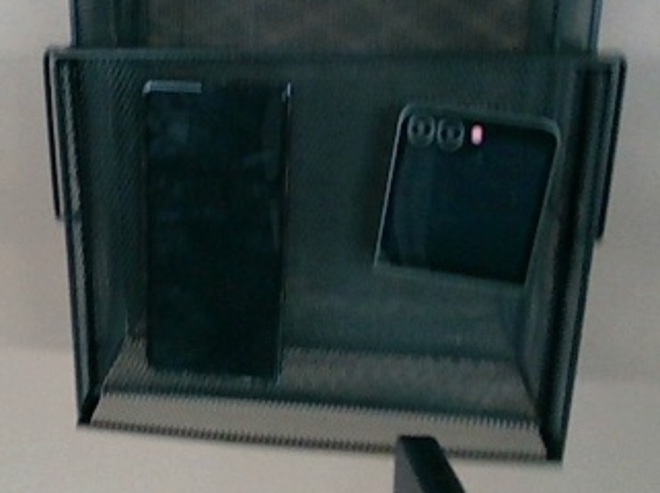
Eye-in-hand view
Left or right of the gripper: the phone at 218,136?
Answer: right
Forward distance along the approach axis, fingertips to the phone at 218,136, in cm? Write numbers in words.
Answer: twenty-three centimetres
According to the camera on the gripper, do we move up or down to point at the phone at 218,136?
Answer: up
